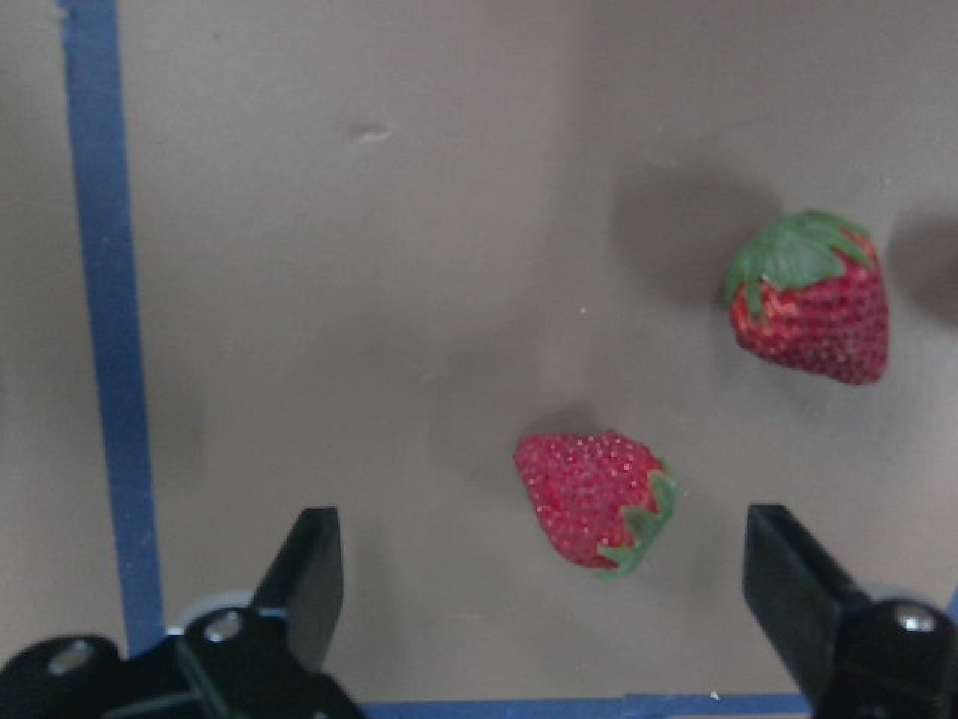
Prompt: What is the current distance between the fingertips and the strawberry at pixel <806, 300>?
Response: My estimate: 7.4 cm.

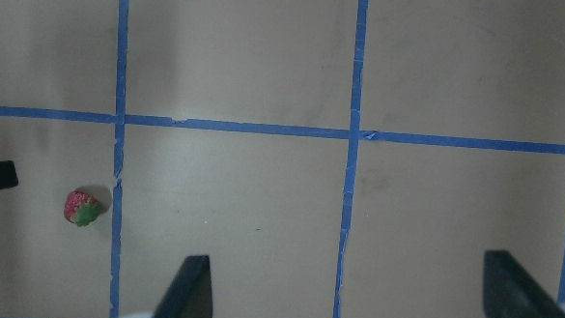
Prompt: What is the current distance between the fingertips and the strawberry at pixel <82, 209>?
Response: My estimate: 38.4 cm.

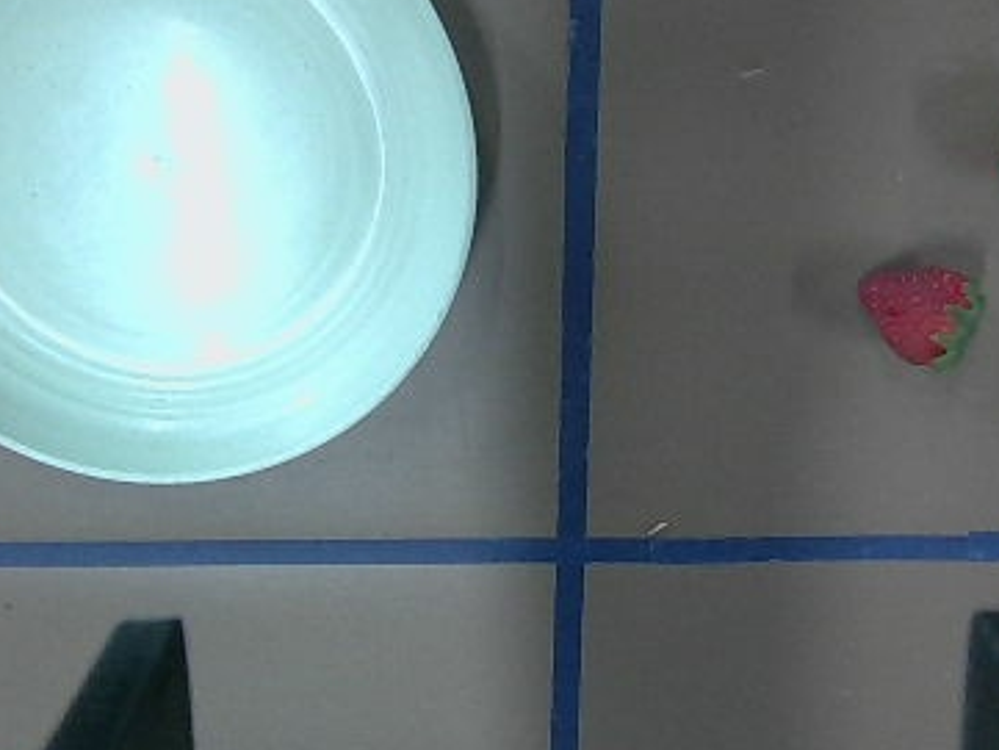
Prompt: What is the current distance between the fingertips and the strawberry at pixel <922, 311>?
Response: My estimate: 26.7 cm.

